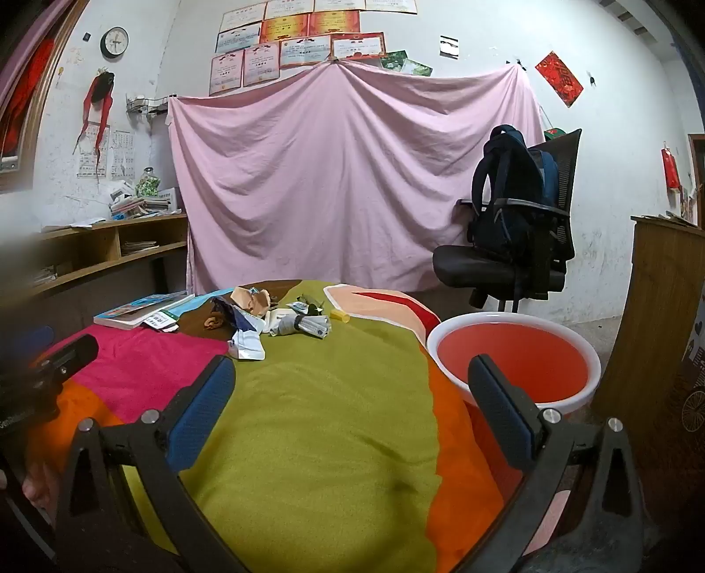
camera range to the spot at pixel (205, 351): 26.7 centimetres
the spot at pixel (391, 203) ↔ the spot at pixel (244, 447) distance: 116.1 centimetres
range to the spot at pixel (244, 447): 13.7 centimetres
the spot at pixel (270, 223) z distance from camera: 118.2 centimetres
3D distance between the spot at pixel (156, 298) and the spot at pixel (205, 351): 35.9 centimetres
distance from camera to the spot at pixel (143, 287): 120.4 centimetres
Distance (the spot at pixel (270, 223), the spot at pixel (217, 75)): 95.0 centimetres
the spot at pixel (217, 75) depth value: 103.5 centimetres
